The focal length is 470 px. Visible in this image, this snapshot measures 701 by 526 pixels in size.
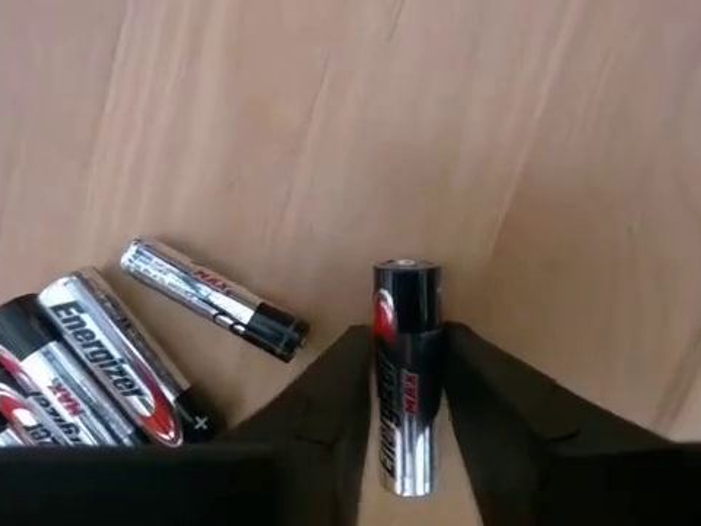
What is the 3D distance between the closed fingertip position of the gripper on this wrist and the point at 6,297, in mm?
95

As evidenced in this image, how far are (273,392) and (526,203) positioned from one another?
0.067 metres

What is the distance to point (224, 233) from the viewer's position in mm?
101

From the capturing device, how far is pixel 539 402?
67mm

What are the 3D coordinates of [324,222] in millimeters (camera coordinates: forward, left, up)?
(98, 5, 8)

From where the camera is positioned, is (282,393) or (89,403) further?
(89,403)

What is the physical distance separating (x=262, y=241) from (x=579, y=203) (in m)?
0.064

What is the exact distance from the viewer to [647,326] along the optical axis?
92 millimetres

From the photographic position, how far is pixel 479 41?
8.8 cm

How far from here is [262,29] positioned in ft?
0.308

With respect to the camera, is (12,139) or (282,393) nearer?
(282,393)

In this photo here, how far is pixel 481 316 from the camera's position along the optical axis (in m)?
0.096

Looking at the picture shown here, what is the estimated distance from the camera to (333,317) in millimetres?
101

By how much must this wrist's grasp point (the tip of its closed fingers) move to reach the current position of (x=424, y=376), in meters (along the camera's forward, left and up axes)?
(-0.015, 0.000, -0.002)

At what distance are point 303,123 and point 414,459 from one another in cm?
7.2

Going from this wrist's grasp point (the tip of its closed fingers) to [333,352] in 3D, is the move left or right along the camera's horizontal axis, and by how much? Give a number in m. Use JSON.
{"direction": "left", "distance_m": 0.018}

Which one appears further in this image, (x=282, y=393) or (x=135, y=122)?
(x=135, y=122)

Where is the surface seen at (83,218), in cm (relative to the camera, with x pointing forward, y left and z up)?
(10.6, 5.8, 1.0)

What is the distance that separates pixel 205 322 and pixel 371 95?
0.196 ft

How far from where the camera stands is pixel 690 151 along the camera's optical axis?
8.6 centimetres

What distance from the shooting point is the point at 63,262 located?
0.354 ft

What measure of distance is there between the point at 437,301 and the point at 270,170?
0.141 ft

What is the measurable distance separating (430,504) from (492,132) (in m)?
0.081

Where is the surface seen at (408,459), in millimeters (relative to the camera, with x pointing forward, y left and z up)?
(96, -12, -40)
